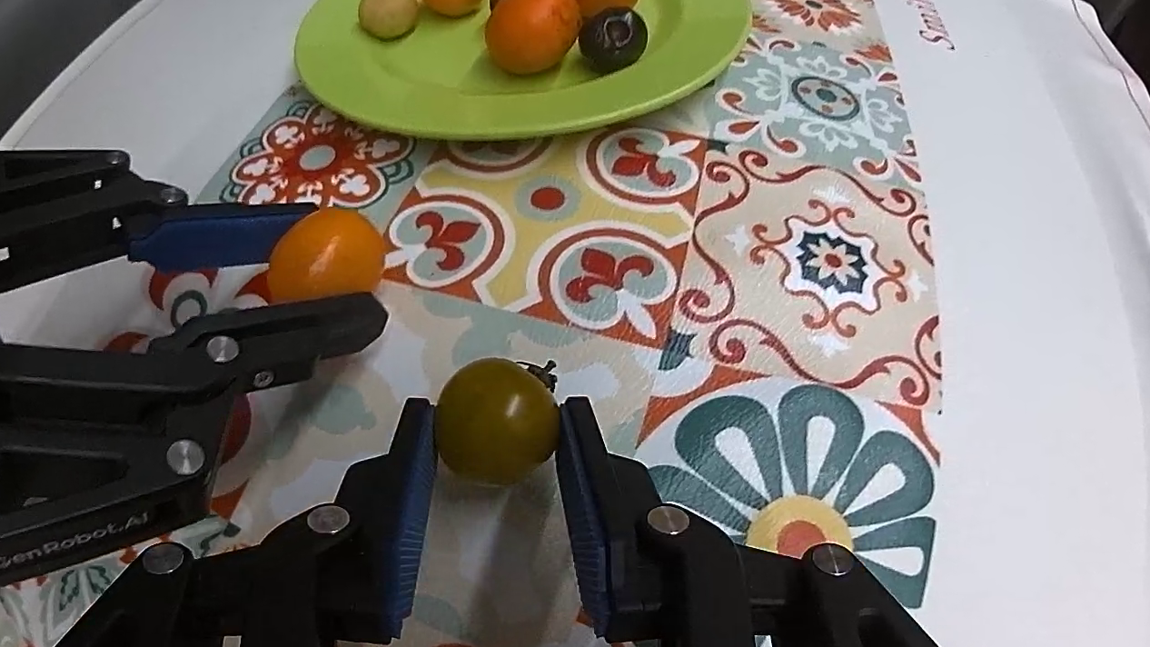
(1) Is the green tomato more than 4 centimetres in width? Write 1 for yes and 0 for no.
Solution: 0
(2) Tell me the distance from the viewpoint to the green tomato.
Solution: Approx. 10.9 centimetres.
